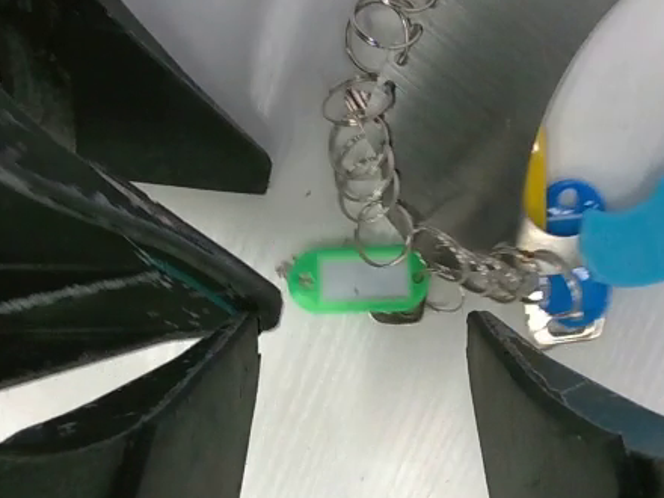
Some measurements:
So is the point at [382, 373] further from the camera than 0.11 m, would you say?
yes
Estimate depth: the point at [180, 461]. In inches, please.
About 3.4 in.
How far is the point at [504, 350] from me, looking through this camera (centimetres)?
Depth: 11.1 cm.
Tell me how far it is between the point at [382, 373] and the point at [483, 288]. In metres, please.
Estimated: 0.047 m.
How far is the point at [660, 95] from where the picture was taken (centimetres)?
Roughly 17.7 cm.
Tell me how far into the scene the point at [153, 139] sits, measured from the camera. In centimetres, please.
Its depth is about 18.1 cm.
